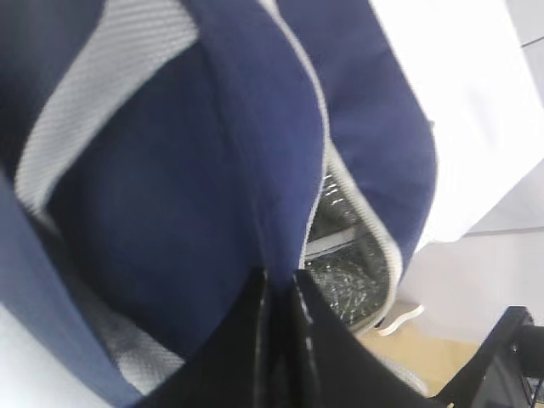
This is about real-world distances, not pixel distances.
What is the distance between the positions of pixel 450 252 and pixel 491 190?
615mm

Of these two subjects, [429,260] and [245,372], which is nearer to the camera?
[245,372]

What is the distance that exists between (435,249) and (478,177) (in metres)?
0.65

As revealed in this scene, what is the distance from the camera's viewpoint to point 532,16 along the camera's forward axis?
81.5 centimetres

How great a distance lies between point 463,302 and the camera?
1.23 m

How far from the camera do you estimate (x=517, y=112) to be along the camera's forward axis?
0.70 meters

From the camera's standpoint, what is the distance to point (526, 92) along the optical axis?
2.444 ft

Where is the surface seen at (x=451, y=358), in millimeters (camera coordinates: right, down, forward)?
(606, 568, 1425)

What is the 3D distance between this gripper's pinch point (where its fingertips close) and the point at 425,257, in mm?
1203

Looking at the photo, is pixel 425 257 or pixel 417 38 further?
pixel 425 257

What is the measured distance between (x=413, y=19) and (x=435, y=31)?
0.05 meters

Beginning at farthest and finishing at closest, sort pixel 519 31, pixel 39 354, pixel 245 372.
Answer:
pixel 519 31, pixel 39 354, pixel 245 372

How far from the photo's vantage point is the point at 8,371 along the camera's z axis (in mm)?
237

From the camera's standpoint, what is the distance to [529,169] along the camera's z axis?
2.264 feet

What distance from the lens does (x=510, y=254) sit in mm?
1052

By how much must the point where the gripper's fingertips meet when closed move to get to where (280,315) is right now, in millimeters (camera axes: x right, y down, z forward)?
(0, -1, -20)

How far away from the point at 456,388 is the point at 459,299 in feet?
2.51

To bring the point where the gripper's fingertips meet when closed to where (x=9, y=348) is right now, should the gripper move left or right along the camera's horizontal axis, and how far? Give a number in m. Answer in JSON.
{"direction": "left", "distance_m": 0.151}

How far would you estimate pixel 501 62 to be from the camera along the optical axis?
70.5cm

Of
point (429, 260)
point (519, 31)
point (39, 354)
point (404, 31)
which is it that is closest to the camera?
point (39, 354)

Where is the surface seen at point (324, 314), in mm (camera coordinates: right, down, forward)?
(11, 27, 91)

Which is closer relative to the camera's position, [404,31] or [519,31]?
[404,31]

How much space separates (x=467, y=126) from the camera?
59.4cm

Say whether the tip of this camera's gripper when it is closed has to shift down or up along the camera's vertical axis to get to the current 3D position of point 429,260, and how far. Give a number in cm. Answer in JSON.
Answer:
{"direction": "down", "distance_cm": 17.3}

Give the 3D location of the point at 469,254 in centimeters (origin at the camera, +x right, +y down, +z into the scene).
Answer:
(52.8, 17.3, 112.8)

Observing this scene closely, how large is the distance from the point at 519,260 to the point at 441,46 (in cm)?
69.4

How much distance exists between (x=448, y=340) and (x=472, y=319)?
7.33 inches
